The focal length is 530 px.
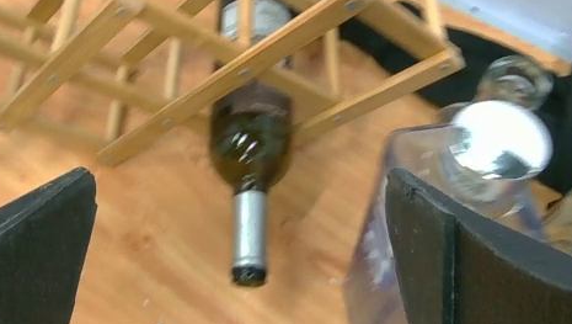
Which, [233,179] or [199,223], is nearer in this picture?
[233,179]

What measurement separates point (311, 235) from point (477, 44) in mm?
264

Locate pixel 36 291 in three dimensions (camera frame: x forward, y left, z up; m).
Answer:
(0.109, 0.052, -0.027)

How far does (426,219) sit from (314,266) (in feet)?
1.26

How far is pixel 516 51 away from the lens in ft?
1.81

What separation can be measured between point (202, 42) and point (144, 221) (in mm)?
212

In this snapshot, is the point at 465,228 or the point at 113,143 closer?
the point at 465,228

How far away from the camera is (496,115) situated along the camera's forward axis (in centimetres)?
20.0

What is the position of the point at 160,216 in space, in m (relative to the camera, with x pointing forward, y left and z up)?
(0.515, 0.122, -0.052)

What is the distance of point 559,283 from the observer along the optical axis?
73mm

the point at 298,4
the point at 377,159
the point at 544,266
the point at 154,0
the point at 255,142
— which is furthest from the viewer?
the point at 377,159

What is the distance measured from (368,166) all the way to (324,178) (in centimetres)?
4.6

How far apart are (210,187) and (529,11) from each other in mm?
405

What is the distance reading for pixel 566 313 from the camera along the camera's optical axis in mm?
66

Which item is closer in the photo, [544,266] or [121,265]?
[544,266]

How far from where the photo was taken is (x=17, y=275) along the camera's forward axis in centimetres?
10.1

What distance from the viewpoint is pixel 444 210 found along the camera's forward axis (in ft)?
0.36

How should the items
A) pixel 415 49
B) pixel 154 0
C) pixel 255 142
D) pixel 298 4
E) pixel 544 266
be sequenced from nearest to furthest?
1. pixel 544 266
2. pixel 154 0
3. pixel 415 49
4. pixel 255 142
5. pixel 298 4

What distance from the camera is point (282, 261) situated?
494 mm

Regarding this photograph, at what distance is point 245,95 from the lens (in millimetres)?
437

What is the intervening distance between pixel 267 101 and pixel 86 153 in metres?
0.23

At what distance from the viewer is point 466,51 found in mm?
552

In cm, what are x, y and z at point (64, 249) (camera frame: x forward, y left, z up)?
(12.5, 5.3, -2.1)
